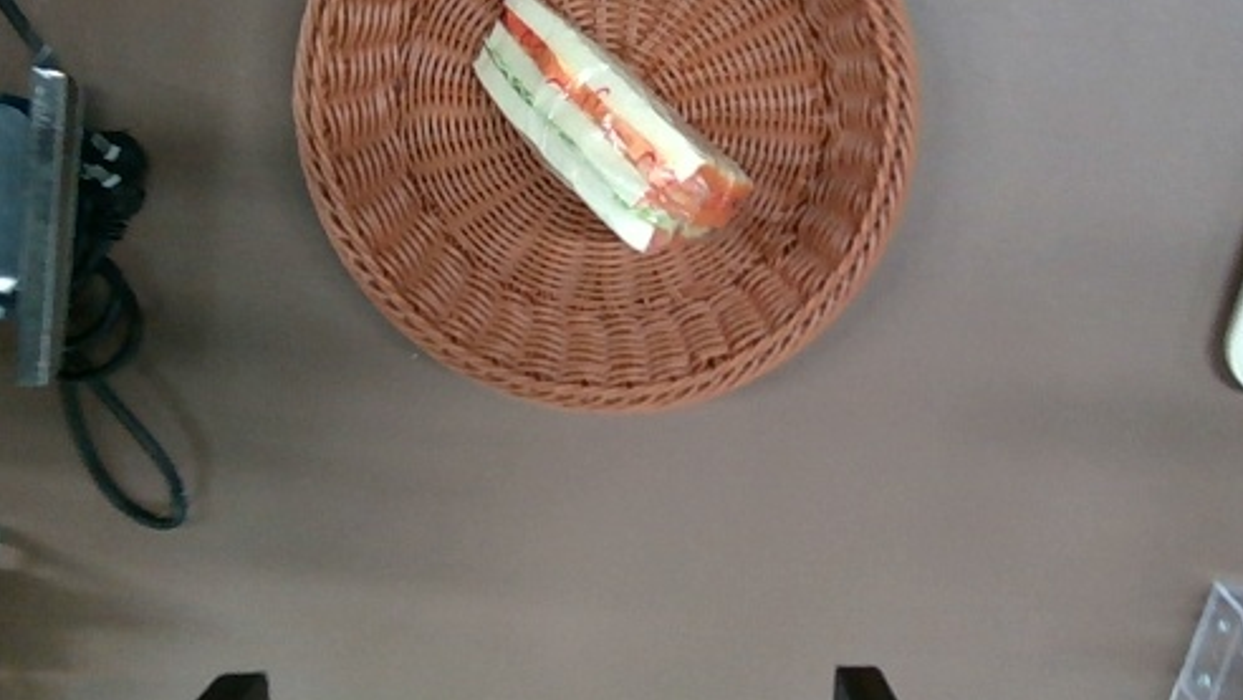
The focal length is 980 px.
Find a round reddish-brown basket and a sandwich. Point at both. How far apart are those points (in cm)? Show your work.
Round reddish-brown basket: pixel (445, 296), depth ≈ 50.1 cm
Sandwich: pixel (607, 122), depth ≈ 41.3 cm
Offset across the image ≈ 11.6 cm
Depth offset = 50.1 − 41.3 = 8.8 cm
Distance = √(offset across the image² + depth offset²) = √(11.6² + 8.8²) = 14.6 cm
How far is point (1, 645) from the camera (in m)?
0.60
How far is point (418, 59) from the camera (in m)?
0.49
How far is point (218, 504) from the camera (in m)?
0.58
